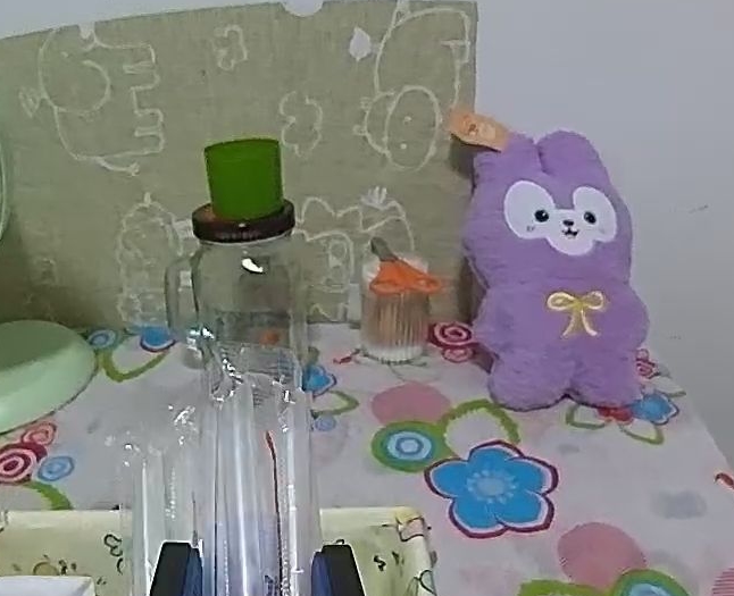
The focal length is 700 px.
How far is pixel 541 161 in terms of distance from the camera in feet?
1.803

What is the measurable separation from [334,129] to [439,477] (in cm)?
29.9

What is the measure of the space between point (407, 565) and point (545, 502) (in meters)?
0.197

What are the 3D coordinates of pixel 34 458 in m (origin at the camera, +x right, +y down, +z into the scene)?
(-0.232, 0.110, 0.441)

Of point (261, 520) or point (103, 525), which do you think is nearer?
point (261, 520)

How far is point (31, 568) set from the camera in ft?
0.816

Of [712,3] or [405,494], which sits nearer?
[405,494]

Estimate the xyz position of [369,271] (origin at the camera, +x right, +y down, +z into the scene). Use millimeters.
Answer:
(2, -21, 555)

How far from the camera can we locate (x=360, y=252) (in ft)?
2.020

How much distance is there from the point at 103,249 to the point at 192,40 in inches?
8.17

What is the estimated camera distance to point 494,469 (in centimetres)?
43.6

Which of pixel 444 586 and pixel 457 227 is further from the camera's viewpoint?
pixel 457 227

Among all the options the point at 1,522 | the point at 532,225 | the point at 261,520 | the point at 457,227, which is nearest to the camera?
the point at 261,520

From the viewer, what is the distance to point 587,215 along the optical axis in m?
0.513

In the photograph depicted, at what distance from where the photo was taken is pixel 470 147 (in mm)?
580

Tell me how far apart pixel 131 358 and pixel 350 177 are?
0.244 meters

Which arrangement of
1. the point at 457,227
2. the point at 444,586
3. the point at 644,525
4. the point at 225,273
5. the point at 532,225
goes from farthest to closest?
the point at 457,227 > the point at 532,225 > the point at 225,273 > the point at 644,525 > the point at 444,586

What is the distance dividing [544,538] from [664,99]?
40.0cm

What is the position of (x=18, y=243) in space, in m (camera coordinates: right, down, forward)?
(-0.322, -0.058, 0.597)

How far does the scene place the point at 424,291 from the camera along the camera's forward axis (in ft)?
1.666

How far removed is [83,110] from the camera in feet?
1.821

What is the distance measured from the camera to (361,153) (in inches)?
22.92

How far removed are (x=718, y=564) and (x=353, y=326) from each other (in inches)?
14.61
